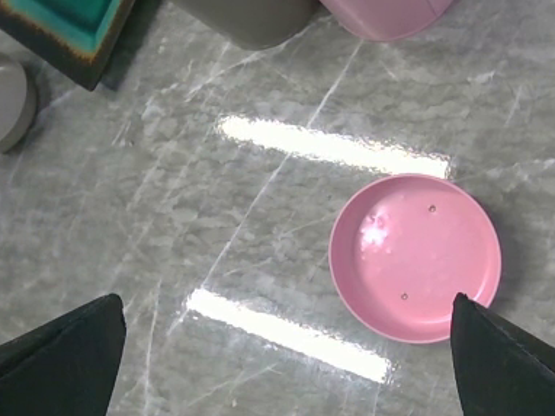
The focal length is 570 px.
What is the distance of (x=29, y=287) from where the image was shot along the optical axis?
57.4 centimetres

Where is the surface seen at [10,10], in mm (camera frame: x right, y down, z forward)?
(-267, -197, 594)

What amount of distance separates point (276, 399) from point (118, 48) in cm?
34.7

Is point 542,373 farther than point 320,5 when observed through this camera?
No

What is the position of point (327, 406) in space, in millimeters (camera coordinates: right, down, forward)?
(37, 147, 414)

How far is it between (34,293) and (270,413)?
0.281 m

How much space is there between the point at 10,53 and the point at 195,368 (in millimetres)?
389

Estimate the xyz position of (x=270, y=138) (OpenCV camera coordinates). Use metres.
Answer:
(-0.005, -0.054, 0.458)

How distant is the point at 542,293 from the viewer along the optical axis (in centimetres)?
35.3

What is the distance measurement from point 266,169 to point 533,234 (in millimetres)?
205

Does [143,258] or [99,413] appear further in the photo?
[143,258]

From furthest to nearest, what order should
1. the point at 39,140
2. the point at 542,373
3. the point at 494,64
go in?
1. the point at 39,140
2. the point at 494,64
3. the point at 542,373

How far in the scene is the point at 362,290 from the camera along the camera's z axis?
1.302 ft

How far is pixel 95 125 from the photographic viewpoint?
54.9 cm

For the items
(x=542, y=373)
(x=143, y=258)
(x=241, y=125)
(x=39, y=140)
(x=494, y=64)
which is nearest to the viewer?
(x=542, y=373)

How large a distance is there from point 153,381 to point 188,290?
8.7cm

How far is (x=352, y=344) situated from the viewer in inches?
16.13

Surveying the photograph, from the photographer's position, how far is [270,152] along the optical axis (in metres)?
0.457

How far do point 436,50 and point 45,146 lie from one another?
387 mm

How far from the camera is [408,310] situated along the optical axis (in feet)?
1.270

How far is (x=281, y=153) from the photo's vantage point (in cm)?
45.3

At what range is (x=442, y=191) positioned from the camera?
369mm
